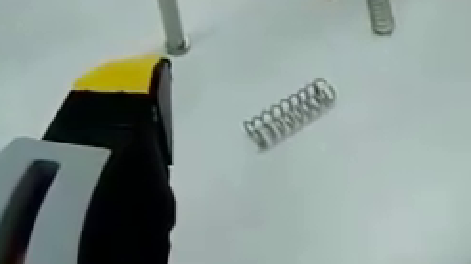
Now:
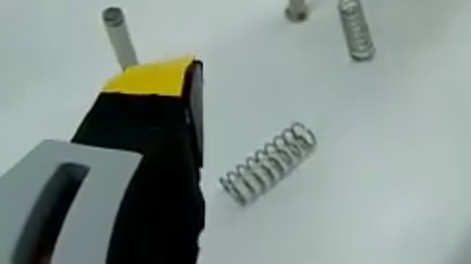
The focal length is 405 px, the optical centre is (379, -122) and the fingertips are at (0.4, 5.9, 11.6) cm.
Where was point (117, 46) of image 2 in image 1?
[163, 2]
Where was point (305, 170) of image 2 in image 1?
[325, 122]
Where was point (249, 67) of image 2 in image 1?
[279, 33]
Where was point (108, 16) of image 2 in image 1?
out of view
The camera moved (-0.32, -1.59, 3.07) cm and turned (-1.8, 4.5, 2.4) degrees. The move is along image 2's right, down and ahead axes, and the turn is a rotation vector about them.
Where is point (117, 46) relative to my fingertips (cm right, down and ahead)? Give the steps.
Same point in image 1: (163, 2)
Lens distortion: too large to triangulate
Estimated depth ~ 16.1 cm
Right of the camera ~ -13.2 cm
Down from the camera ~ 8.5 cm
From the fingertips = (right, down, depth) - fingertips = (-13.2, 8.5, 16.1) - (0.4, 5.9, 11.6) = (-13.6, 2.6, 4.5) cm
Would closing now pinch that exact spot? no
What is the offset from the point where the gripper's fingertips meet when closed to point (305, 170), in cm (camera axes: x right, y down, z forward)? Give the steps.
Same point in image 1: (325, 122)
Lens distortion: too large to triangulate
Estimated depth ~ 15.6 cm
Right of the camera ~ -3.5 cm
Down from the camera ~ 14.1 cm
From the fingertips = (right, down, depth) - fingertips = (-3.5, 14.1, 15.6) - (0.4, 5.9, 11.6) = (-3.9, 8.2, 4.0) cm
Would closing now pinch that exact spot? no
